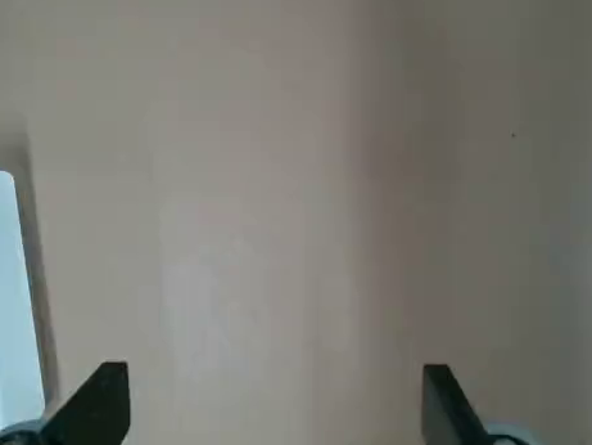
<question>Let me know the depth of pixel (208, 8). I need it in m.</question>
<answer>approximately 0.578 meters</answer>
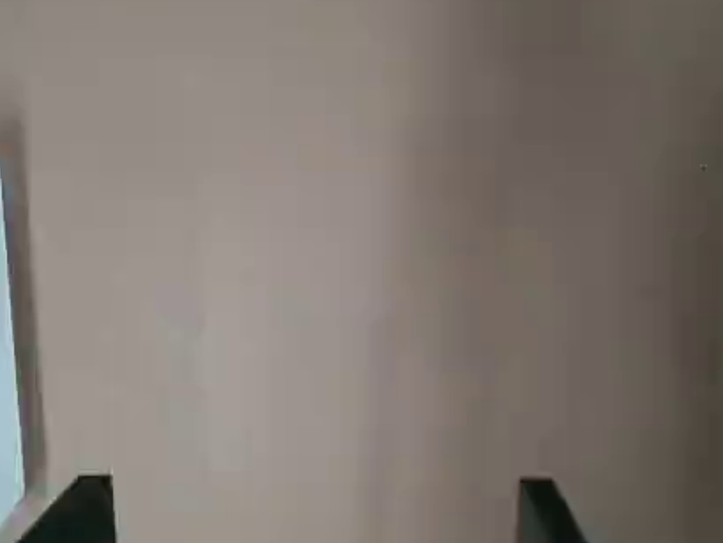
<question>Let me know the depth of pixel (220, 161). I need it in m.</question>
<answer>approximately 0.583 meters</answer>
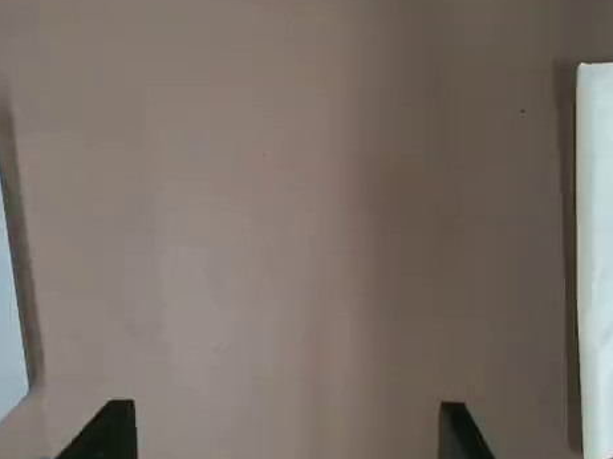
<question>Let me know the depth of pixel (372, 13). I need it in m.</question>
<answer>approximately 0.579 meters</answer>
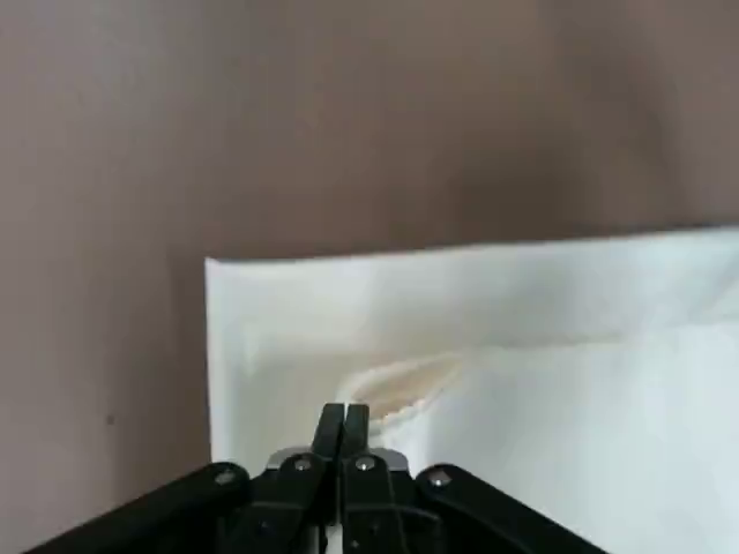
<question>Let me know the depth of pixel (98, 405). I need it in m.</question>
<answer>approximately 0.209 meters</answer>
